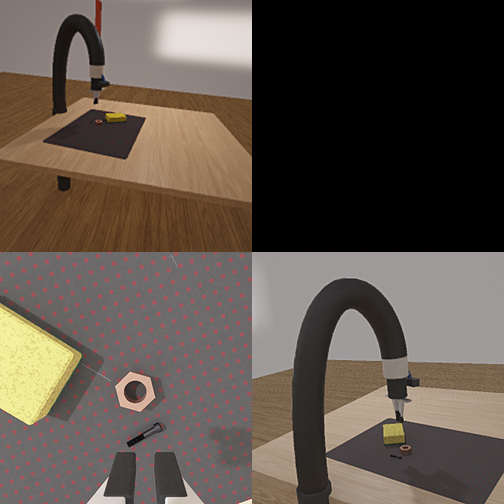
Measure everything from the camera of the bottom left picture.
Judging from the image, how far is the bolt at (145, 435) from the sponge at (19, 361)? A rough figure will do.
approx. 13 centimetres

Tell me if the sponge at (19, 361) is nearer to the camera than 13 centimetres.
no

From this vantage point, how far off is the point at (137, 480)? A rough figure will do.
approx. 22 centimetres

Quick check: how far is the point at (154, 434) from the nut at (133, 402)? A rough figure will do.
approx. 4 centimetres

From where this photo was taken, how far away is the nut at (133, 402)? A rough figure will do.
approx. 20 centimetres

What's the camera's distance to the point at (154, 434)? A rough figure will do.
approx. 22 centimetres

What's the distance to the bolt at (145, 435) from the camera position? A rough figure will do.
approx. 21 centimetres

